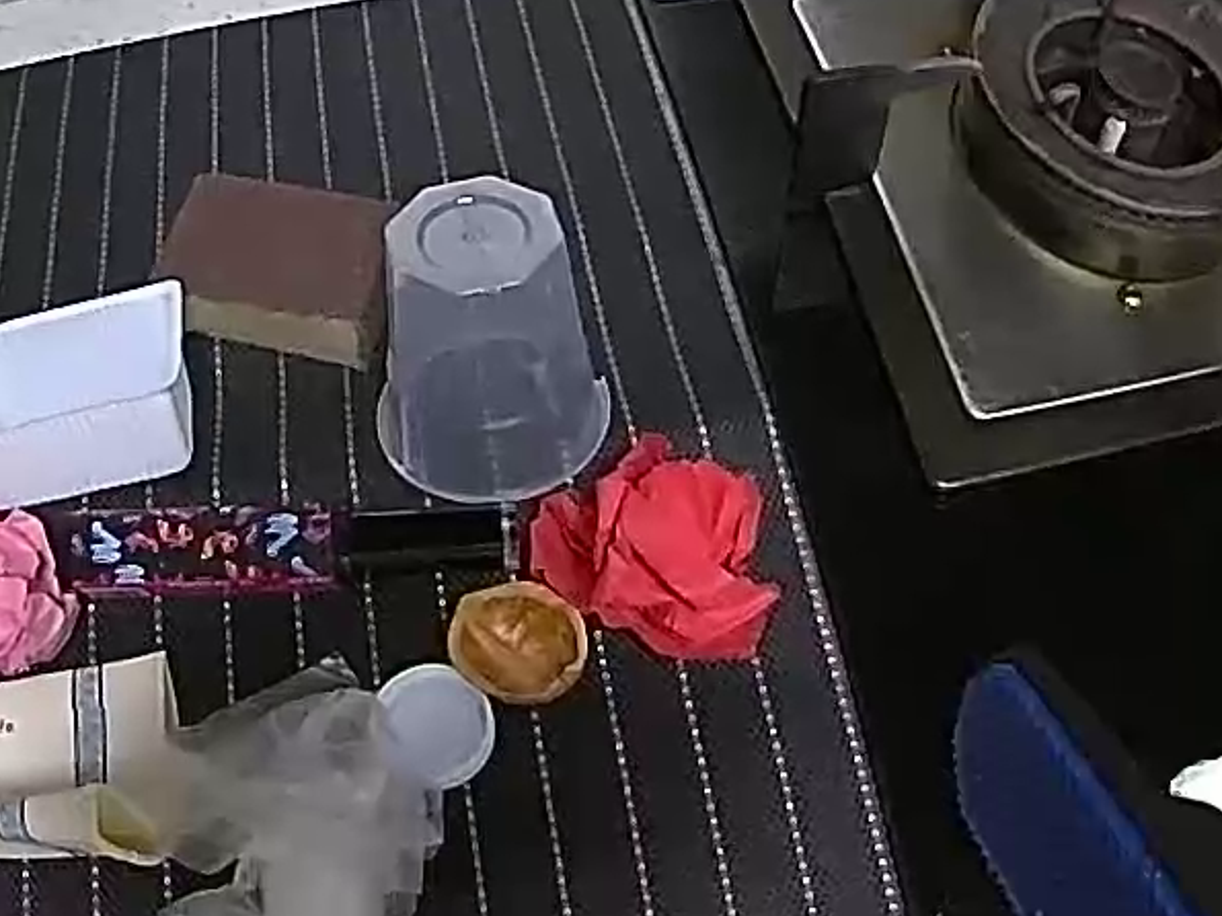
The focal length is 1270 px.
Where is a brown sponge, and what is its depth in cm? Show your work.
Position in the image: (270, 261)
Opposite edges: (260, 345), (291, 186)
Size in the image = √((291 − 260)² + (345 − 186)²) = 162 px
True size ≈ 5.2 cm
Distance from the camera = focal length × true size ÷ size in the image = 1270 × 5.2 ÷ 162 = 40.8 cm
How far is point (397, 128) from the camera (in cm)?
44.8
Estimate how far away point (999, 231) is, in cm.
37.6
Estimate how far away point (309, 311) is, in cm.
37.5
